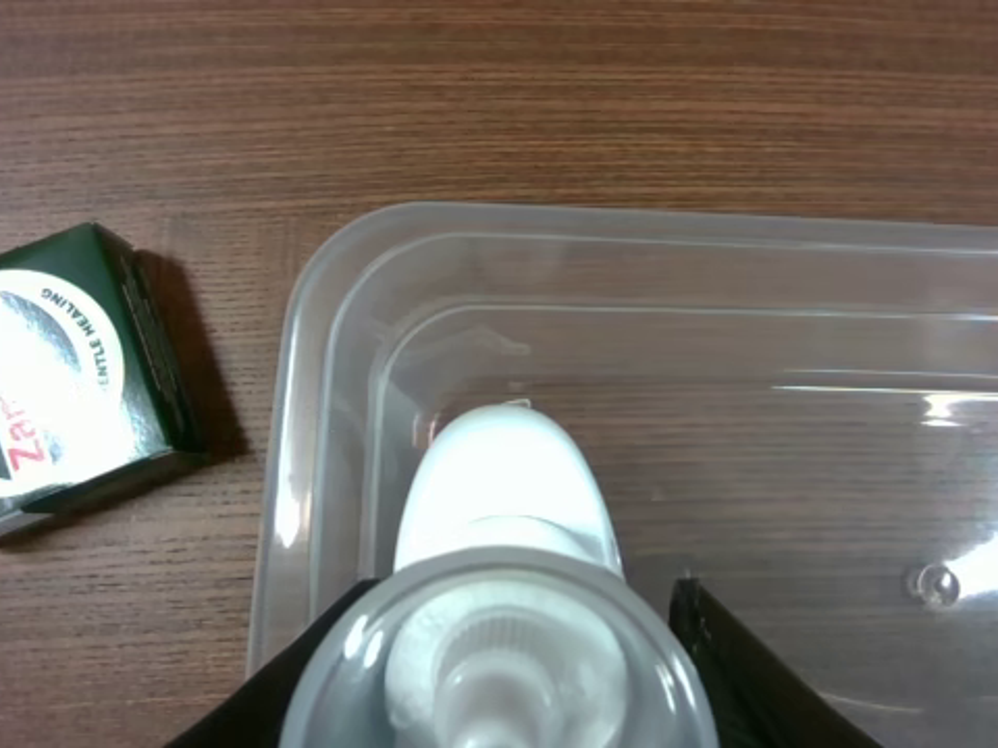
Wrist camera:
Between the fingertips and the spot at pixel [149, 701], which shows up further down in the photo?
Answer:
The spot at pixel [149, 701].
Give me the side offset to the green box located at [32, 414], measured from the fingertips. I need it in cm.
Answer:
12 cm left.
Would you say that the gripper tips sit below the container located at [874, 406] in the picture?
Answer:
Yes.
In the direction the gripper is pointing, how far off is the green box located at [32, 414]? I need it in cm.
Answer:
7 cm.
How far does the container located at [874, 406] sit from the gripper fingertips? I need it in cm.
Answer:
15 cm.
